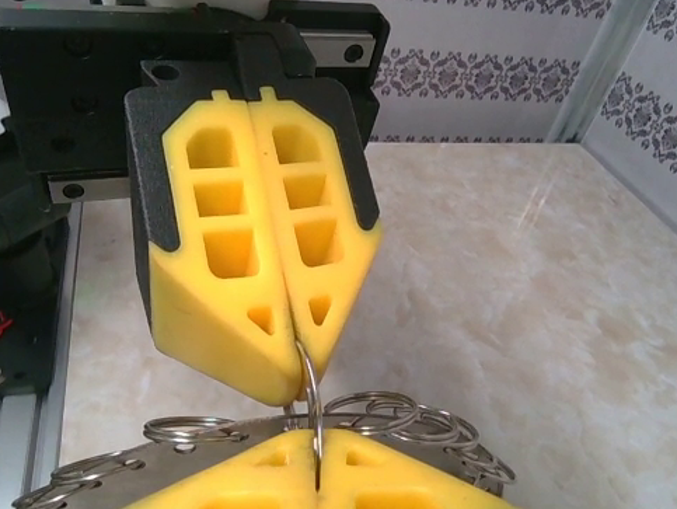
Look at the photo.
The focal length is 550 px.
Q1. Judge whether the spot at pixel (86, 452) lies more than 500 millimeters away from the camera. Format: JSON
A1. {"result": false}

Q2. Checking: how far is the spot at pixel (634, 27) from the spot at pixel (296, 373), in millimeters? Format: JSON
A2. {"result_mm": 886}

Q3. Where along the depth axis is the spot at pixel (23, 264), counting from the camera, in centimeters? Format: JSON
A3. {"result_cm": 39.2}

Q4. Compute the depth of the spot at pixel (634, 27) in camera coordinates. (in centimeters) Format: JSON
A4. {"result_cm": 79.7}

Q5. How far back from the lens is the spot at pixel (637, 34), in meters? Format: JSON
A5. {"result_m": 0.801}

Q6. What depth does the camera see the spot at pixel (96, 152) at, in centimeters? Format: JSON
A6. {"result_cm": 14.5}

